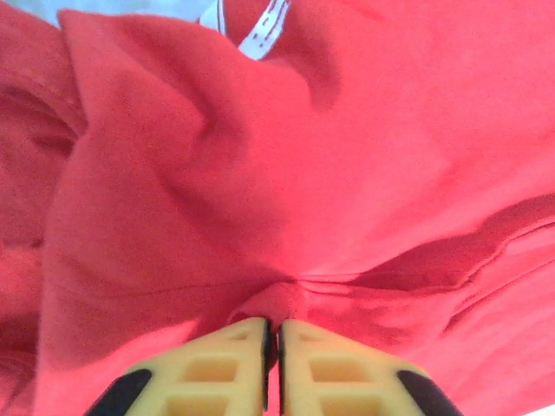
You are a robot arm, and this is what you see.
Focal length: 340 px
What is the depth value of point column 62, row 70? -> 9.0 cm
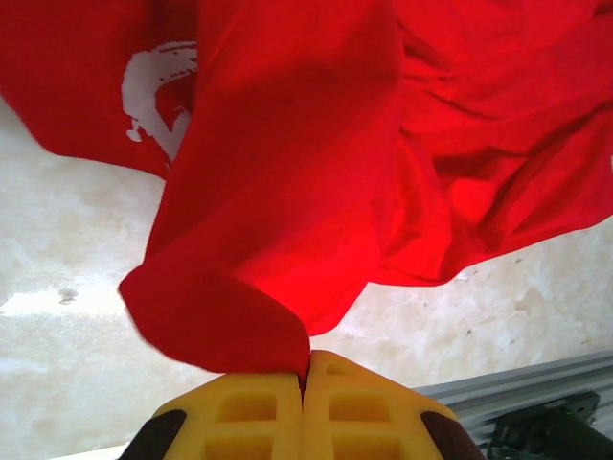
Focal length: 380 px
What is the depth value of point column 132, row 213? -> 17.4 cm
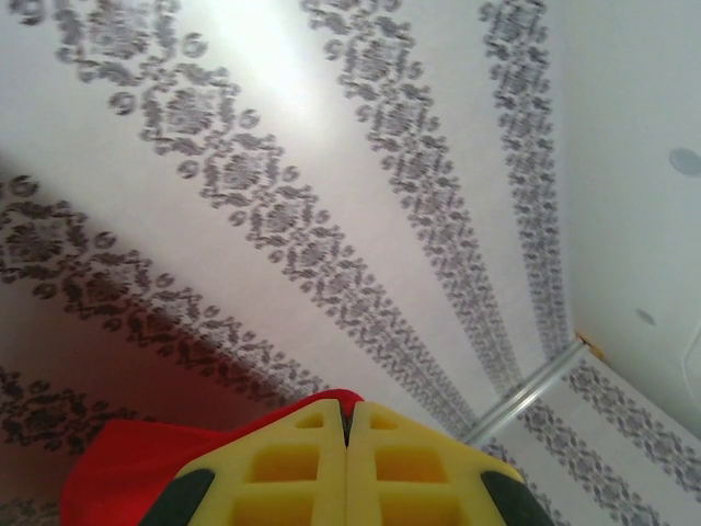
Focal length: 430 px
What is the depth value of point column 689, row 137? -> 40.5 cm
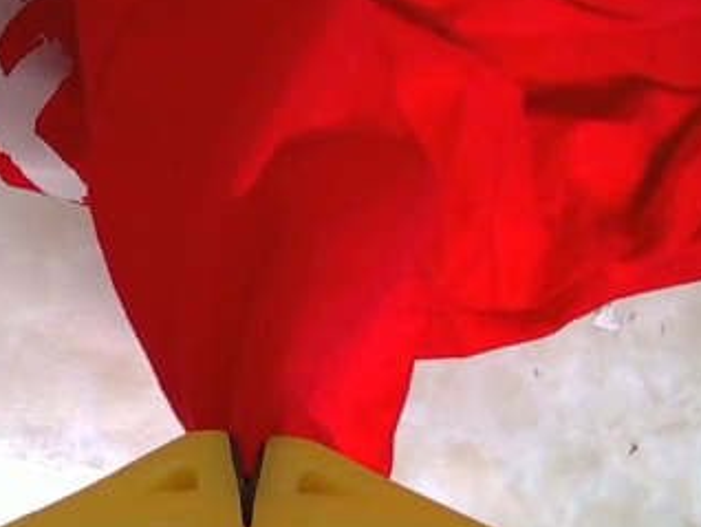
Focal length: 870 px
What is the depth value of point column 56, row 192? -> 21.9 cm
